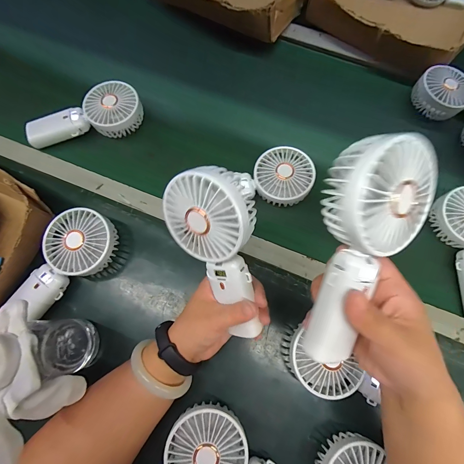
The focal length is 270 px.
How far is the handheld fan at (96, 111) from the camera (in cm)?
45.6
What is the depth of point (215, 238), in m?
0.259
